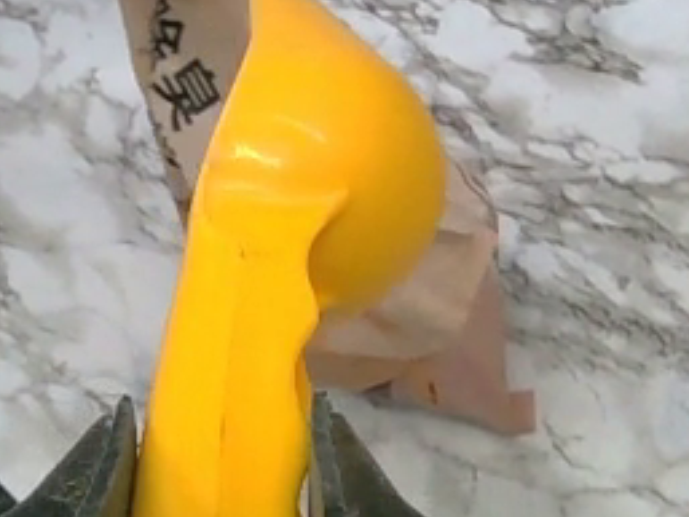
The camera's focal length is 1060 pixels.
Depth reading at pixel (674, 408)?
Roughly 472mm
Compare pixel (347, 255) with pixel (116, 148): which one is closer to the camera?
Pixel (347, 255)
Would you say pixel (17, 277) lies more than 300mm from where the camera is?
Yes
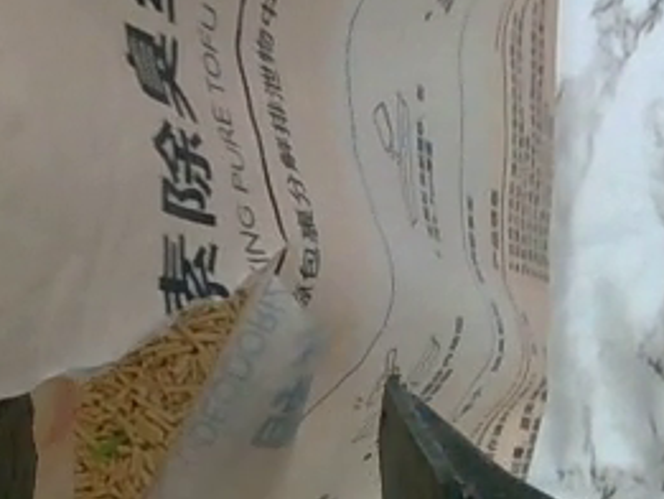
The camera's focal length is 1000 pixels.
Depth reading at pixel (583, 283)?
Roughly 314mm
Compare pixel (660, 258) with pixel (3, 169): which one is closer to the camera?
Pixel (3, 169)
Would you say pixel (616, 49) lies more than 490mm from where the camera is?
No
